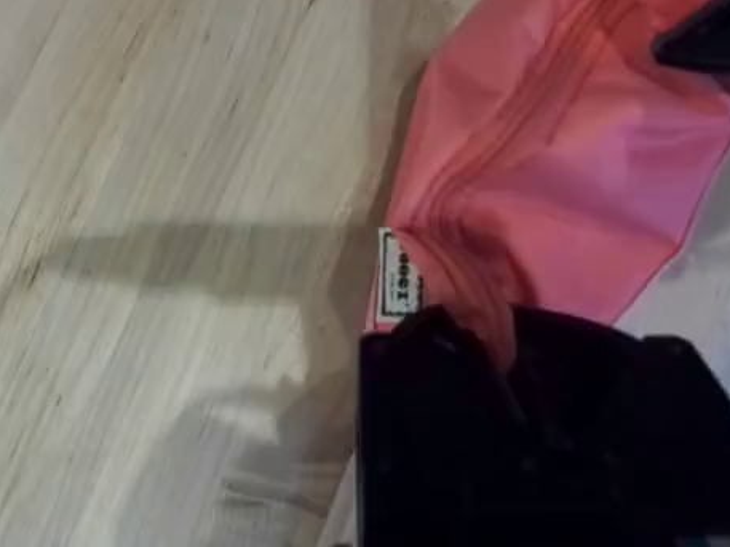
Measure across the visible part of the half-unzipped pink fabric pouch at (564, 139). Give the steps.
Real size: about 10.8 cm
Edge pixels: (448, 40), (682, 239)
Size in pixels = sqrt((682 - 448)^2 + (239 - 40)^2) = 307 px
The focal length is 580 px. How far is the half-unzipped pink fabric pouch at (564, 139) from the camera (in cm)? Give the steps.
Depth = focal length * real size / size in pixels = 580 * 10.8 / 307 = 20.4 cm
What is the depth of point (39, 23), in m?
0.240
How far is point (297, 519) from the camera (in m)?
0.236
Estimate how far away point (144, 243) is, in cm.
23.8
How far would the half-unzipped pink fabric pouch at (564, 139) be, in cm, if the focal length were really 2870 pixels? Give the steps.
Depth = focal length * real size / size in pixels = 2870 * 10.8 / 307 = 101.0 cm
